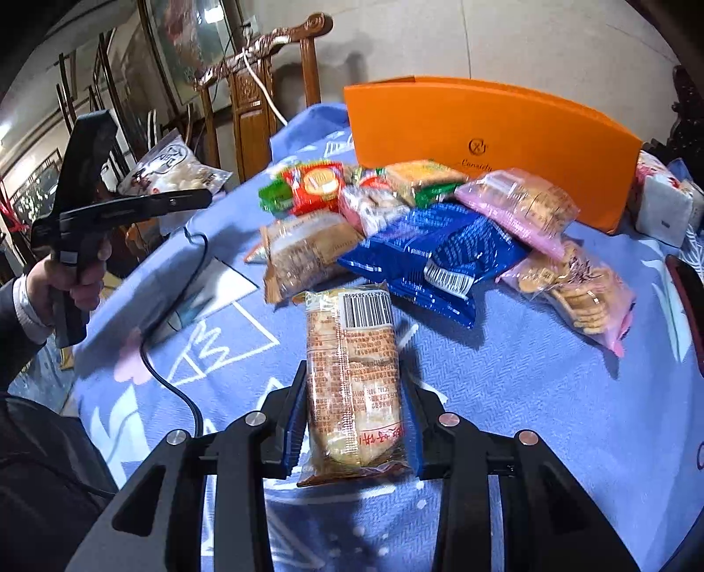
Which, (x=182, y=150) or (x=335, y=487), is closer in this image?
(x=335, y=487)

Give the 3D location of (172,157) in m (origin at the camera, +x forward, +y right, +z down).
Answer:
(0.188, -0.172, -0.135)

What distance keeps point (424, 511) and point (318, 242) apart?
0.573ft

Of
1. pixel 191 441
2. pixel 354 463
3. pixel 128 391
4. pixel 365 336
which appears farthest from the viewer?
pixel 128 391

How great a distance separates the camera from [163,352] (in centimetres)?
18.2

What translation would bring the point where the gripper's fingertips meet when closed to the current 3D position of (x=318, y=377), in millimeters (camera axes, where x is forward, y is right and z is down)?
(-23, -15, -5)

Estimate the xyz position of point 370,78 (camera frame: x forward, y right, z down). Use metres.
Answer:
(0.511, 0.042, -0.554)

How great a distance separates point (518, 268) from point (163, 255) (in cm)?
38.8

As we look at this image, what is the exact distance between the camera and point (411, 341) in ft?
0.519

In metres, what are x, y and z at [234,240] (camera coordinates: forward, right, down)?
(0.271, -0.129, -0.064)

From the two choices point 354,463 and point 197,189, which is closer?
point 354,463

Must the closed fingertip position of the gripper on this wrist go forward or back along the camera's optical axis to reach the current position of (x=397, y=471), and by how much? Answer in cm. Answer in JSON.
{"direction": "back", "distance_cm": 2.5}

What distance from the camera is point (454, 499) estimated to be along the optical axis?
0.047m

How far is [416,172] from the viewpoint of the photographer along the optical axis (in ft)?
0.666

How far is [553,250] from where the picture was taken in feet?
0.444

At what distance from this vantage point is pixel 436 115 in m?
0.222

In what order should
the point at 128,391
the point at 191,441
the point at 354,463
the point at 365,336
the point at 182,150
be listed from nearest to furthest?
the point at 191,441 < the point at 354,463 < the point at 365,336 < the point at 128,391 < the point at 182,150

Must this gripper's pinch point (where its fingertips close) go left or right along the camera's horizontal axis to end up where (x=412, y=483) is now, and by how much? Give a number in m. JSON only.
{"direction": "right", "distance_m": 0.026}

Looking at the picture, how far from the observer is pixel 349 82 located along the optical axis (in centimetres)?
55.0

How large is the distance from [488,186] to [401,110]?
0.510 feet

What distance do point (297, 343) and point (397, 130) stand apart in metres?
0.253

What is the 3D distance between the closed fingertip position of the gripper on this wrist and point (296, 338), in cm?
5.9

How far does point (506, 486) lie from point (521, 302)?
134mm

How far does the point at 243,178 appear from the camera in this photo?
0.788m

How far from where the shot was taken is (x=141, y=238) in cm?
73.8

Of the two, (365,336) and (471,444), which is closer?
(471,444)

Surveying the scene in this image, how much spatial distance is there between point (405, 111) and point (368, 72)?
449 mm
